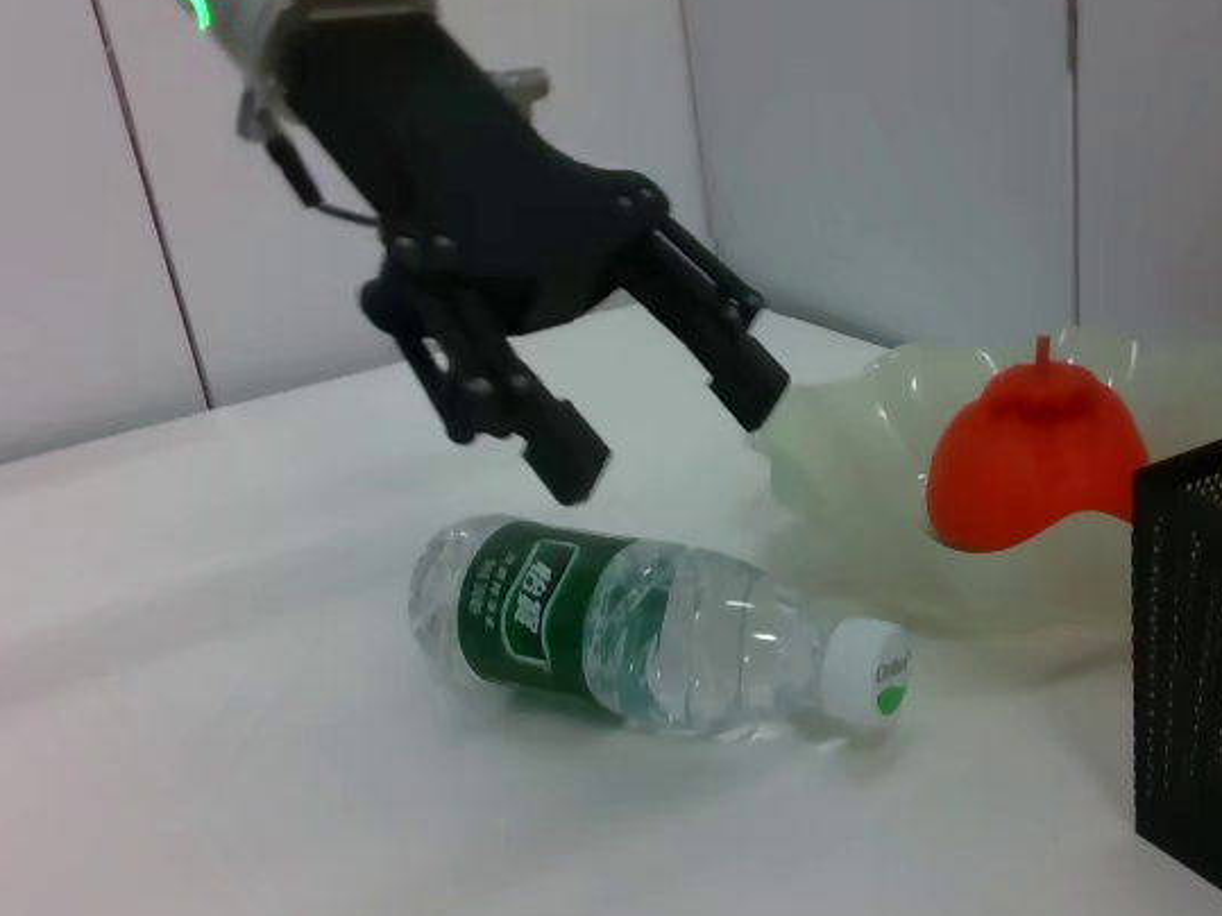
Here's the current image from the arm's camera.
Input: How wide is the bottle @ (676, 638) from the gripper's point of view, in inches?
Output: about 2.3 inches
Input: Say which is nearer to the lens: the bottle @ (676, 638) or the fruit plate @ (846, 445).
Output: the bottle
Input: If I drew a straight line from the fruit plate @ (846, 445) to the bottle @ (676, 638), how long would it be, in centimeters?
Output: about 18.8 centimeters
